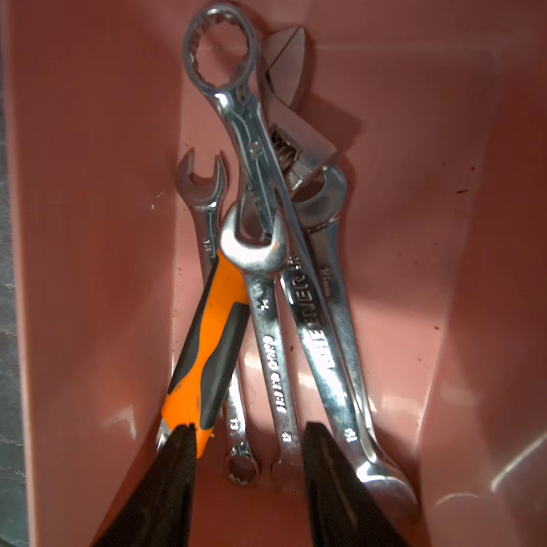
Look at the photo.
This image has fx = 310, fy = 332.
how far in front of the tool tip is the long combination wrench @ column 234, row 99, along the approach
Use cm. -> Roughly 7.9cm.
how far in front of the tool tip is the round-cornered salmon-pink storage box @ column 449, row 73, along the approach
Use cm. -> Roughly 8.0cm.
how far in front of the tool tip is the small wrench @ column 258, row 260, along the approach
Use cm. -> Roughly 5.9cm.
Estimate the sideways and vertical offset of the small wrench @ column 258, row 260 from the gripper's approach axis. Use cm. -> Right by 0.5cm, then up by 3.1cm.
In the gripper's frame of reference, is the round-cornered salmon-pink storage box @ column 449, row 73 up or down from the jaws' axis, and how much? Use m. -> Up by 0.099m.
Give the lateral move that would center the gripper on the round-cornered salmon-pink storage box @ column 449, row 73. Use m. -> Right by 0.081m.
